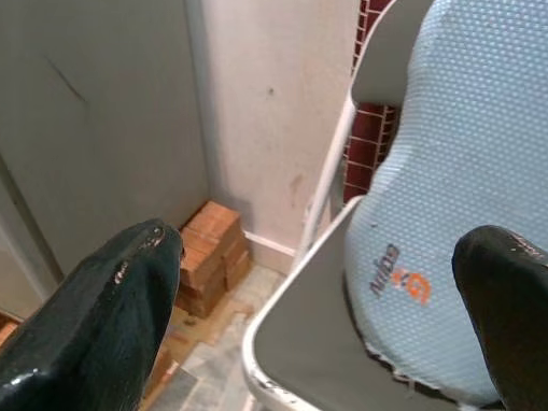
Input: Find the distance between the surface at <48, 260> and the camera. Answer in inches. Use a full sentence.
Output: The distance from the camera to the surface at <48, 260> comes out to 25.2 in.
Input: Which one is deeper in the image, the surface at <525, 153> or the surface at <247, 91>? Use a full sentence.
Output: In terms of distance to the camera, between the surface at <247, 91> and the surface at <525, 153> the larger belongs to the surface at <247, 91>.
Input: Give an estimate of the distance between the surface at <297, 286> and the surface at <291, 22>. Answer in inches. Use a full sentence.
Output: Measured in 3D, the distance from the surface at <297, 286> to the surface at <291, 22> is 17.1 in.
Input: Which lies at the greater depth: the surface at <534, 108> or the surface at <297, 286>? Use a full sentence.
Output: Given the surface at <534, 108> and the surface at <297, 286>, the farther one from the lens is the surface at <297, 286>.
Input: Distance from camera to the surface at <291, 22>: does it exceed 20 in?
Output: yes
